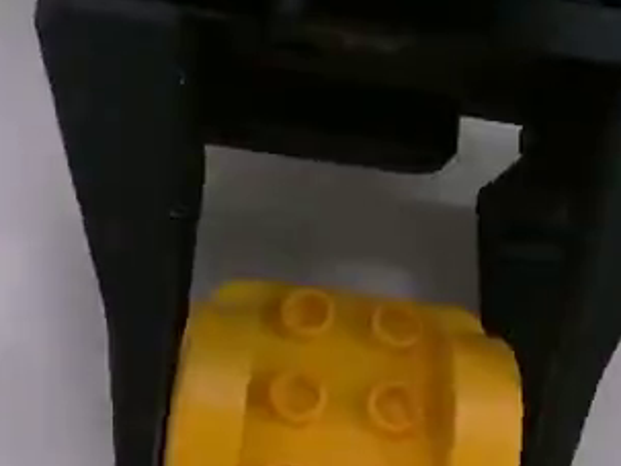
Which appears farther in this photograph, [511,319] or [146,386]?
[511,319]

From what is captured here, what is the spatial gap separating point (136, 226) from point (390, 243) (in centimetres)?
7.8

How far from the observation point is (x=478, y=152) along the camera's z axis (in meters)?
0.197

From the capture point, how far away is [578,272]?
0.118 metres

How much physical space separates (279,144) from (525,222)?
4.8 cm

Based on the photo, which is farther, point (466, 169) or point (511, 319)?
point (466, 169)

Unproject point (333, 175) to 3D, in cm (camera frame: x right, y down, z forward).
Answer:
(0.5, -1.3, 18.8)

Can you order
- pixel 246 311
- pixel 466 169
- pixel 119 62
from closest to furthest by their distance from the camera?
1. pixel 119 62
2. pixel 246 311
3. pixel 466 169

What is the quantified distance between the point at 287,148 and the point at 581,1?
0.181ft

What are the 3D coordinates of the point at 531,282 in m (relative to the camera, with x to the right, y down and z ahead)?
(0.041, 0.009, 0.145)

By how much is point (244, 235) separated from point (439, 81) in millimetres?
63

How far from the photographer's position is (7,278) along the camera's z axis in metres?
0.162

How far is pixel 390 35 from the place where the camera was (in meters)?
0.110

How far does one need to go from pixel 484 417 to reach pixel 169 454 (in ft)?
0.157

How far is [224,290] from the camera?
137 mm

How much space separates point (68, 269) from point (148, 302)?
57mm

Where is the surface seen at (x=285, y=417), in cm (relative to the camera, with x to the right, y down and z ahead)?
(-0.4, 2.9, 12.3)

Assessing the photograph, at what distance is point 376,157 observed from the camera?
0.472ft

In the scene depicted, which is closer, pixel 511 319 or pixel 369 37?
pixel 369 37

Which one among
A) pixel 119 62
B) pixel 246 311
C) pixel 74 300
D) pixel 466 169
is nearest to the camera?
pixel 119 62

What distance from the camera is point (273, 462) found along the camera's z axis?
0.121m

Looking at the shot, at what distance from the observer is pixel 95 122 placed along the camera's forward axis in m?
0.109

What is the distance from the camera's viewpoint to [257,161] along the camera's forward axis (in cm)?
18.8
